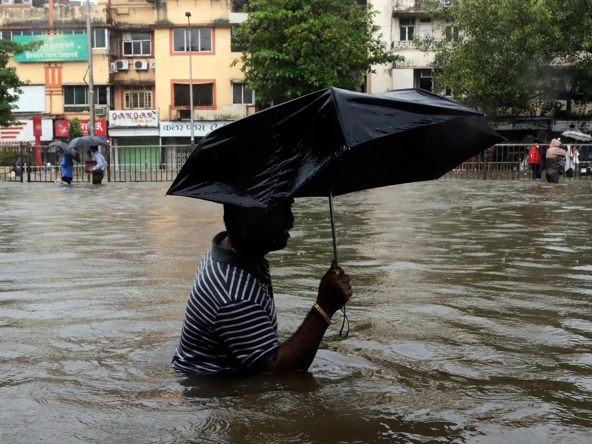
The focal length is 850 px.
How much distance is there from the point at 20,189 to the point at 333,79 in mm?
18772

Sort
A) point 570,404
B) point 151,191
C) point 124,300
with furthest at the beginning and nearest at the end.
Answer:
point 151,191 → point 124,300 → point 570,404

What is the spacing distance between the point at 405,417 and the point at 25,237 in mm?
8382

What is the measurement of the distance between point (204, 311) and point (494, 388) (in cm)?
134

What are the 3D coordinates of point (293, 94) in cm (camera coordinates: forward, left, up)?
(4036, 12, 606)

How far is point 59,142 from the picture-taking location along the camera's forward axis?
30.2m

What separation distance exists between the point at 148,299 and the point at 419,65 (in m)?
40.6

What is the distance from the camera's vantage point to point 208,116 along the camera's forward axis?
46.1 metres

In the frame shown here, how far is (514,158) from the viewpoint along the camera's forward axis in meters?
29.2

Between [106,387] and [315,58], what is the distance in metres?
36.3

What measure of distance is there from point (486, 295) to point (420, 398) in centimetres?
267

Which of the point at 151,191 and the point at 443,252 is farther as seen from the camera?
the point at 151,191

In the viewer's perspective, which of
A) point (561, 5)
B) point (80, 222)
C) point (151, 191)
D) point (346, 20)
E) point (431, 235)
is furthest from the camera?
point (346, 20)

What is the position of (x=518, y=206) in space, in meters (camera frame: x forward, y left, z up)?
(15.53, -4.07, 0.29)

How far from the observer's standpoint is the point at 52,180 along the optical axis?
1225 inches

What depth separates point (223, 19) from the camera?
45.9 m

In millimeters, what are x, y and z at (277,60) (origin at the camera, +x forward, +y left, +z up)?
(40340, 894, 7674)

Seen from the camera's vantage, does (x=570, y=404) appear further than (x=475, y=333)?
No

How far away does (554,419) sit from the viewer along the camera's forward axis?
3.32 meters

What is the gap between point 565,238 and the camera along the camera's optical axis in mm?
9928

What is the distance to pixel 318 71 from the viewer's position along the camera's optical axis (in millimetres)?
39407

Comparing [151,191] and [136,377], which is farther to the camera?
[151,191]

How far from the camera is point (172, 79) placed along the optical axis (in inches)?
1839
